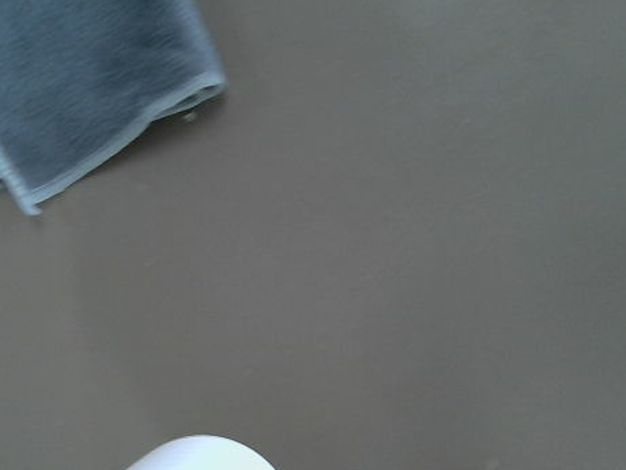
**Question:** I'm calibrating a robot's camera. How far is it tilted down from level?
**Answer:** 81°

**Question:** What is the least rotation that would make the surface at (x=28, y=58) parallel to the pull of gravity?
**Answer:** 89°

